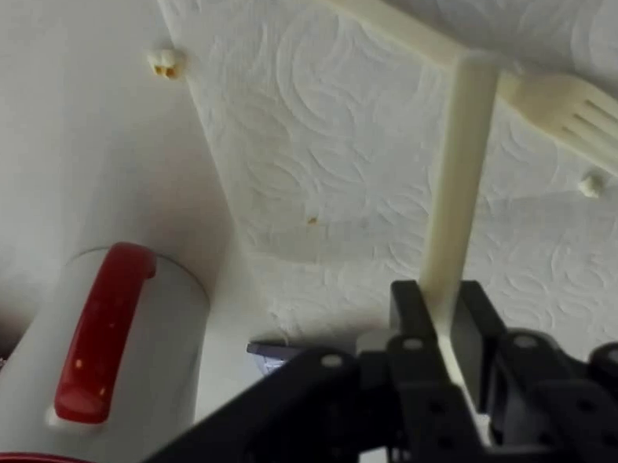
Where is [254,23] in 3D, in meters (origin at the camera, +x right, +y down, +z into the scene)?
(-0.019, -0.073, 0.205)

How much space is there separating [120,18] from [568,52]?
0.529 ft

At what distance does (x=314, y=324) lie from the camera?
0.979ft

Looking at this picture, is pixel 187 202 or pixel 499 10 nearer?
pixel 499 10

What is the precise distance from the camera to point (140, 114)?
0.754 feet

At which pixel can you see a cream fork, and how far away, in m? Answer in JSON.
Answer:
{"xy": [559, 99], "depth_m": 0.220}

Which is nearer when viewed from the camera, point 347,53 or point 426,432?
point 426,432

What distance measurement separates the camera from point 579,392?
0.324ft

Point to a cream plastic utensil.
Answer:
[461,153]

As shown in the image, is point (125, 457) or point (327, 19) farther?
point (327, 19)

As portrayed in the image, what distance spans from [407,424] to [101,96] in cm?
18.4

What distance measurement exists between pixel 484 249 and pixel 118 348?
0.556 ft

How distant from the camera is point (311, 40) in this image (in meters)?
0.207

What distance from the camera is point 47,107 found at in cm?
23.0

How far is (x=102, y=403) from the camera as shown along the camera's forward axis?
182mm

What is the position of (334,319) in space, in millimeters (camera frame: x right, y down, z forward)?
(14, 46, 296)

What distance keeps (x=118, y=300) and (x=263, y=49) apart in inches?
4.09

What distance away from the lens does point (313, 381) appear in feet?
0.367

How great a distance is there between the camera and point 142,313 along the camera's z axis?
0.713 feet
